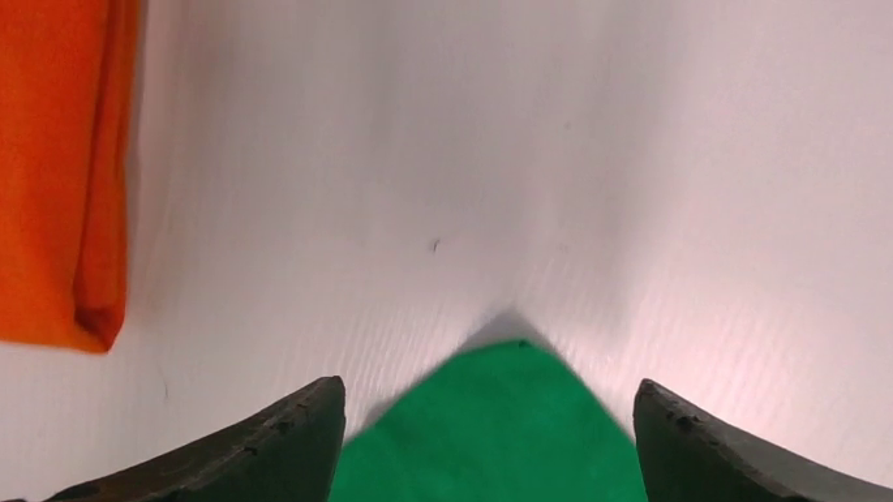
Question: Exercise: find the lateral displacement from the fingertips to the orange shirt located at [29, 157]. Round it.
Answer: Left by 0.12 m

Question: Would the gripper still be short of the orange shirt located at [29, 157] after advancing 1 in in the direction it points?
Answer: Yep

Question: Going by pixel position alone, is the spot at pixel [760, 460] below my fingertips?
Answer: Yep

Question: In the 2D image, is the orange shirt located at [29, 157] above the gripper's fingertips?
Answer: Yep

